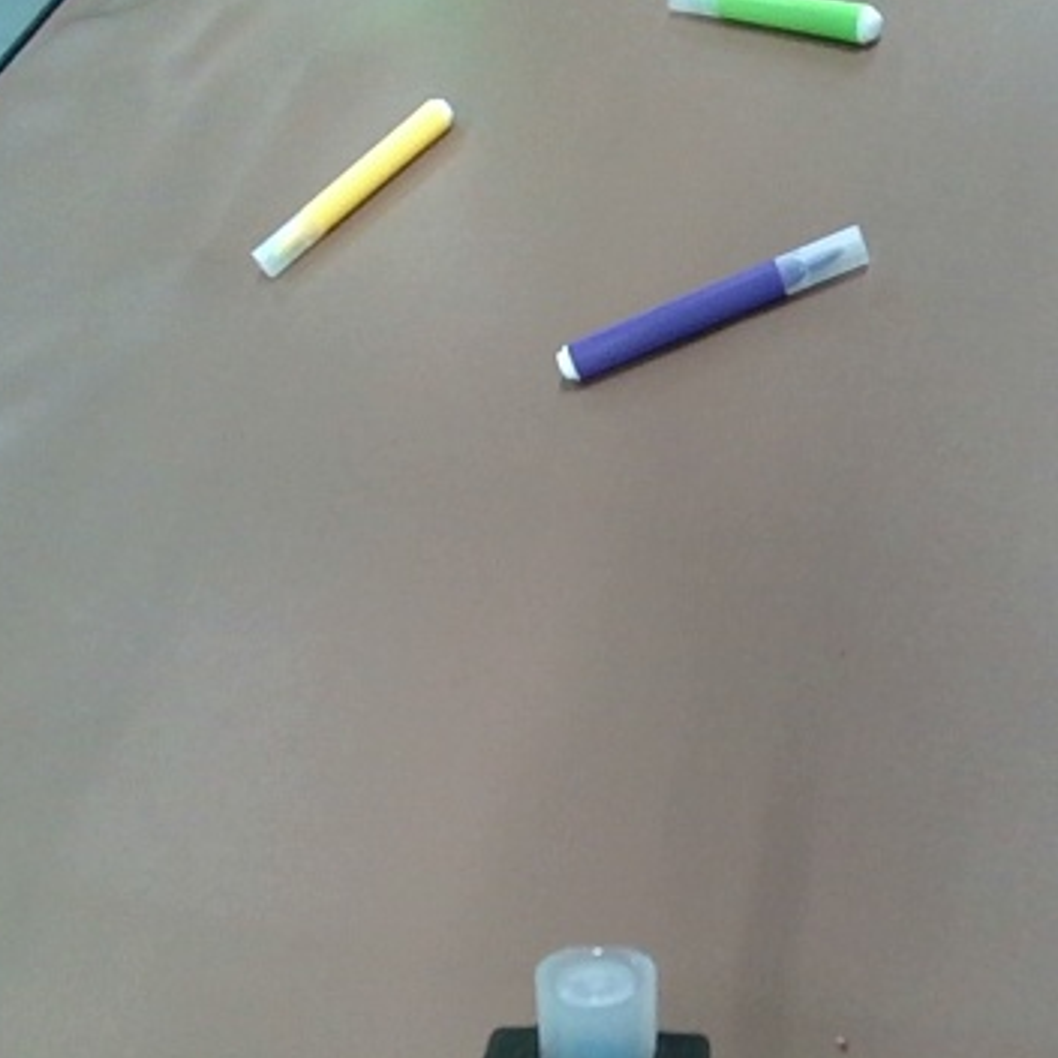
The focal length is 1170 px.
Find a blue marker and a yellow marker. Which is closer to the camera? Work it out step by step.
Blue marker: at (834, 256), depth ≈ 45.7 cm
Yellow marker: at (425, 124), depth ≈ 60.3 cm
Depths: 45.7 < 60.3
Answer: blue marker
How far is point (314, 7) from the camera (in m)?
0.734
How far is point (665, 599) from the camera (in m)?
0.408
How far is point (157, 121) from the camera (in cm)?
73.2
